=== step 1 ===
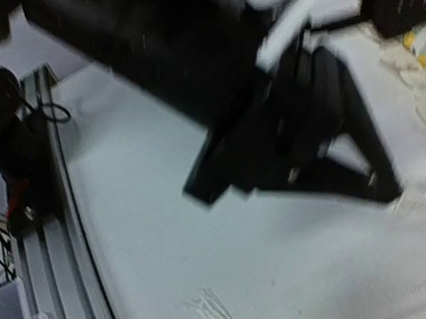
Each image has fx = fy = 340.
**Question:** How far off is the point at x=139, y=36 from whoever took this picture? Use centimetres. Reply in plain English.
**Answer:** Close to 12.3 centimetres.

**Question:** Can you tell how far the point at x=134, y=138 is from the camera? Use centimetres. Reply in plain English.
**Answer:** The depth is 39.5 centimetres.

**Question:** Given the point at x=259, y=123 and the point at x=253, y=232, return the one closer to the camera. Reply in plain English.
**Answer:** The closer one is the point at x=259, y=123.

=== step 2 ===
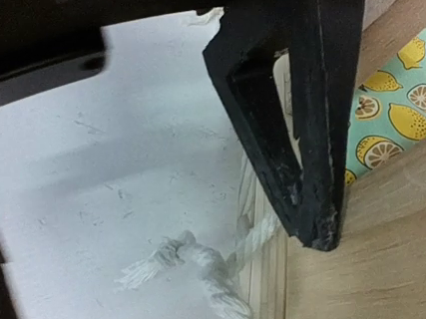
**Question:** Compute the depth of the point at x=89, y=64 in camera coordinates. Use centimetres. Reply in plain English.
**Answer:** Roughly 9.6 centimetres from the viewpoint.

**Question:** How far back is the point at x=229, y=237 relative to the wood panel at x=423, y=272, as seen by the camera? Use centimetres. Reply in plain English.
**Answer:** Estimated 18.4 centimetres.

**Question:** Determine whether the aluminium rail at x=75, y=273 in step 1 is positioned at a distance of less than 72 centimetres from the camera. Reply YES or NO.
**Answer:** YES

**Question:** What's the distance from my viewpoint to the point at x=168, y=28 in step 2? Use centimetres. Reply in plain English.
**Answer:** Estimated at 32.0 centimetres.

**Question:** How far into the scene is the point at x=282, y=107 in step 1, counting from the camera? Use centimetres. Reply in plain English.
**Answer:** Maybe 10.6 centimetres.

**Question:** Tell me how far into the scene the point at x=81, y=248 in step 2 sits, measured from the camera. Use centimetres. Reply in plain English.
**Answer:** The point at x=81, y=248 in step 2 sits about 19.9 centimetres away.

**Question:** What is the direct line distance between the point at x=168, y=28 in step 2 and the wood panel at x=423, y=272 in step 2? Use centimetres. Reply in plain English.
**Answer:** Somewhere around 31.6 centimetres.

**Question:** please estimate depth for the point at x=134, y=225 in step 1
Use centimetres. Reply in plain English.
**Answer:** Depth: 32.4 centimetres.

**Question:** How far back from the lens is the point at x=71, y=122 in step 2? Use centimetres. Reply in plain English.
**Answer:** Close to 23.6 centimetres.

